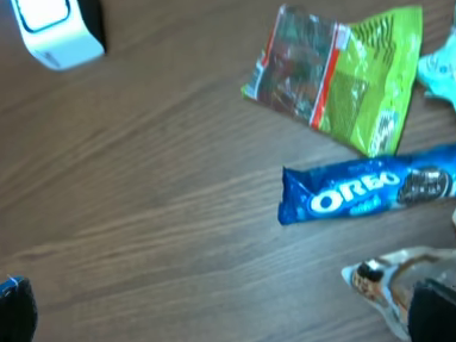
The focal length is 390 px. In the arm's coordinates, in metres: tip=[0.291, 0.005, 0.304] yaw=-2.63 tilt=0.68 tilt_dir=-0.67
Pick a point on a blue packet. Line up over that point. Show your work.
Blue packet: pixel (360, 187)
Where the gripper would land: (314, 250)
Offset right in the image ~ 0.045 m
Offset up in the image ~ 0.057 m
Image right, in the arm's axes = (cos(yaw), sin(yaw)) = (cos(-2.63), sin(-2.63)) = (-0.872, -0.490)
Image up, in the arm's axes = (-sin(yaw), cos(yaw)) = (0.490, -0.872)
Move = offset right * image right + offset up * image up = 0.045 * (-0.872, -0.490) + 0.057 * (0.490, -0.872) = (-0.011, -0.072) m
Target = tip + move = (0.291, 0.005) + (-0.011, -0.072) = (0.280, -0.067) m
Distance to move = sqrt((-0.011)**2 + (-0.072)**2) = 0.073 m
Lined up to begin with (within 0.02 m)? 0.073 >= 0.02, so no
